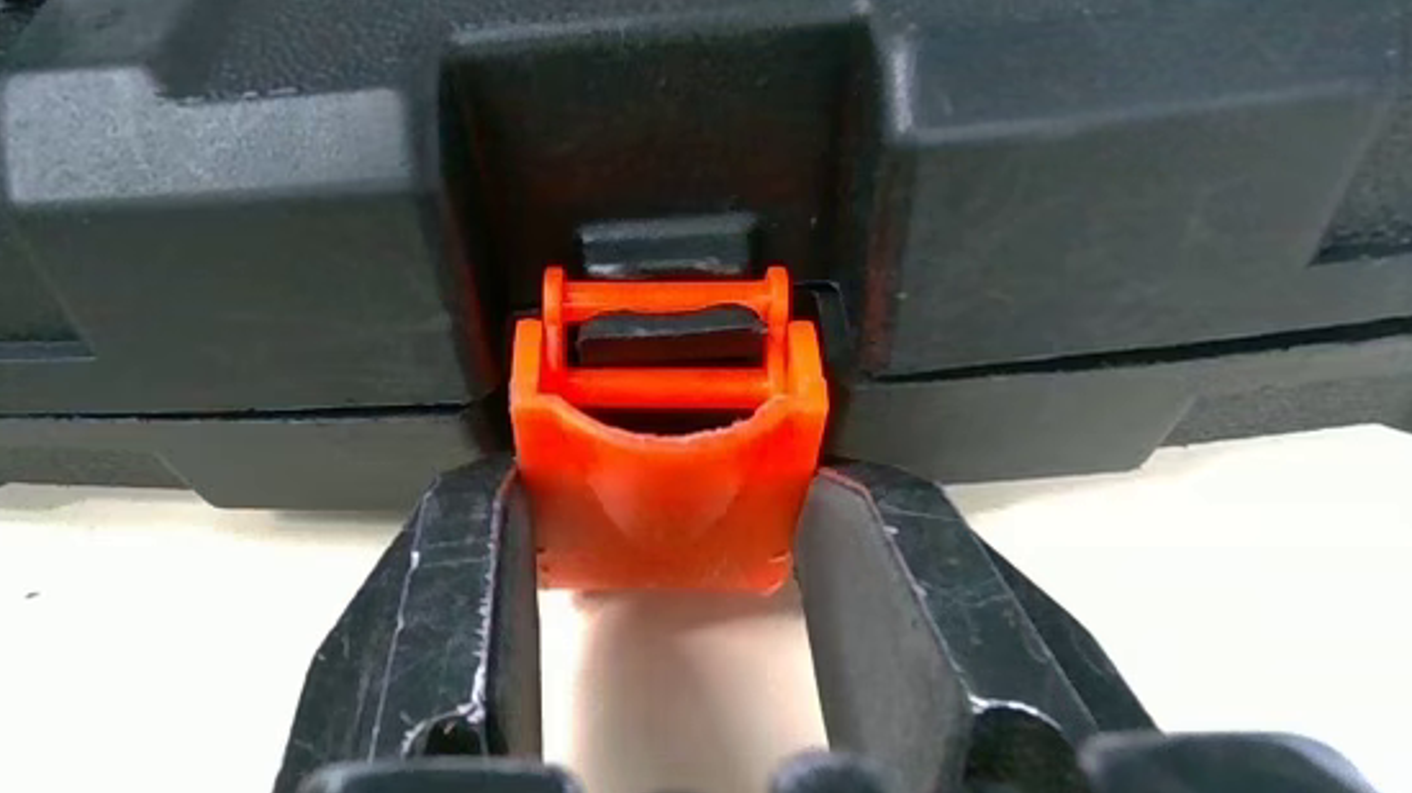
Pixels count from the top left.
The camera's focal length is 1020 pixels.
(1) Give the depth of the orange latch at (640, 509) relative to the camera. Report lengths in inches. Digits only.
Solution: 4
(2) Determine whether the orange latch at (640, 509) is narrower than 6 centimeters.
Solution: Yep.
